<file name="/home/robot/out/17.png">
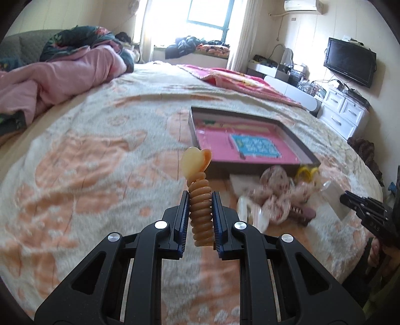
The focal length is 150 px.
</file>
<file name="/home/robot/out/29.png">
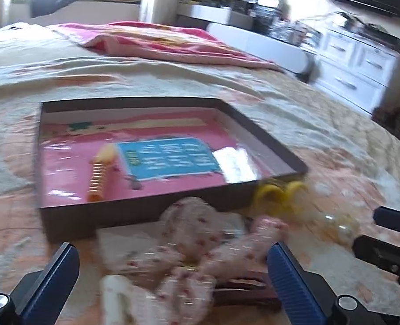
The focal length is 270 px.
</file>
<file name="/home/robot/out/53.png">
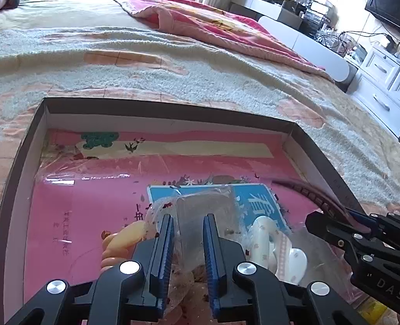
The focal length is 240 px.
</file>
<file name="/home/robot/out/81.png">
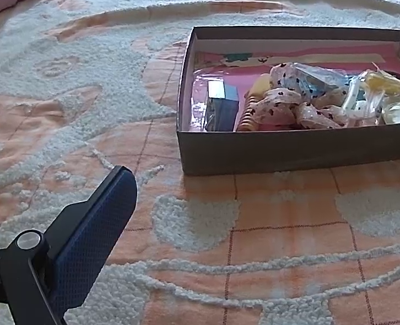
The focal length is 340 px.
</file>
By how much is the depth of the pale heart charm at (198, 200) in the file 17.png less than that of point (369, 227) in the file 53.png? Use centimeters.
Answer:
5.4 cm
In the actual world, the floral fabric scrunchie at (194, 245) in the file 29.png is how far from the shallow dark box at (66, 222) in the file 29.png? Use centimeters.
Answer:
About 10.0 cm
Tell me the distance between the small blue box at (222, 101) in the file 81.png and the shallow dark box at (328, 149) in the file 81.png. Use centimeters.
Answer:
About 8.9 cm
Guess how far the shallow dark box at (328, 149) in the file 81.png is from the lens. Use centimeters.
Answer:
About 24.1 cm
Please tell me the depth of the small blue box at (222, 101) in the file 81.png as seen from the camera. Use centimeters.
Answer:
About 25.9 cm
